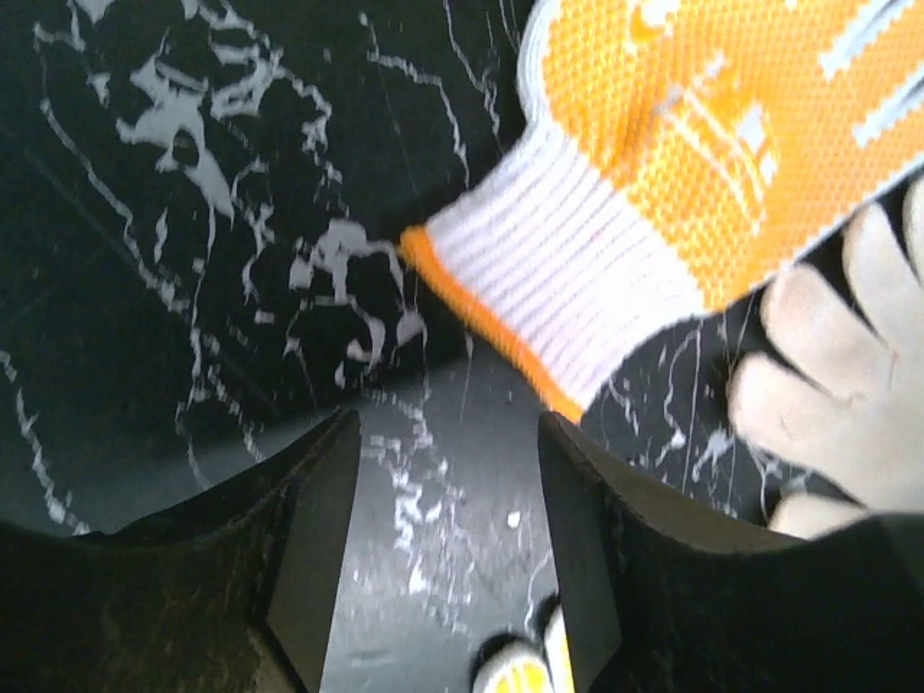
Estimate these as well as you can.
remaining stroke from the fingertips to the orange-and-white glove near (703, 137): 7.8 centimetres
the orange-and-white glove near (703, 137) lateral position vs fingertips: 7.7 centimetres to the right
